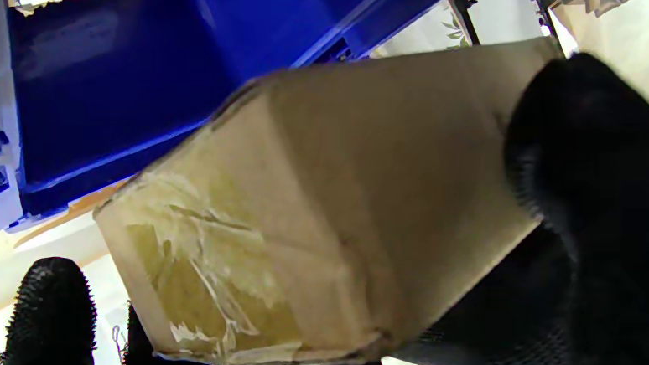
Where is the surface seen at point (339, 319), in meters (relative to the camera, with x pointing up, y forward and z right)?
(-0.019, 0.061, 0.002)

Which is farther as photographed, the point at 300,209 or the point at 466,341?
the point at 466,341

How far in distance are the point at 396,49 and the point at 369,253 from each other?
1218 millimetres

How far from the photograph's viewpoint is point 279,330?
0.069m

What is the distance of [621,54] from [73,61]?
8.010 ft

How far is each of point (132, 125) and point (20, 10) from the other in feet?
0.277

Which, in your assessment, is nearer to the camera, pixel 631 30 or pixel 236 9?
pixel 236 9

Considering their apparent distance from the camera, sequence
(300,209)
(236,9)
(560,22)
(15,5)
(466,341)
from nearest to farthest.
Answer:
(300,209) < (466,341) < (15,5) < (236,9) < (560,22)

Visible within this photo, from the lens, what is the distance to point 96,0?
289 millimetres

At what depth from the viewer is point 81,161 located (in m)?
0.259

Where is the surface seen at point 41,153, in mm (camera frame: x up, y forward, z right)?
(16, 249, -160)

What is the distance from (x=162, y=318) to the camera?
94 millimetres

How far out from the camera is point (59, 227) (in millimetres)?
563

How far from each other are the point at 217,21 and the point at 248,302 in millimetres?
282

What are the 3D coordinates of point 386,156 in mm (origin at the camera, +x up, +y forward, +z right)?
(4, 68, 9)

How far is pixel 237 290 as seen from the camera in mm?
74

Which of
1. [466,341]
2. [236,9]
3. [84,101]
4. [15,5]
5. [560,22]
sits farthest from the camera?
[560,22]

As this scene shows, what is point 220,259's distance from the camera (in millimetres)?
75

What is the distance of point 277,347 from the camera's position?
0.070 m

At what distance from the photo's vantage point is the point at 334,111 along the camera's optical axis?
0.065 meters

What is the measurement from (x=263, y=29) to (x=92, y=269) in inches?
17.20

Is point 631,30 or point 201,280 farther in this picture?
point 631,30
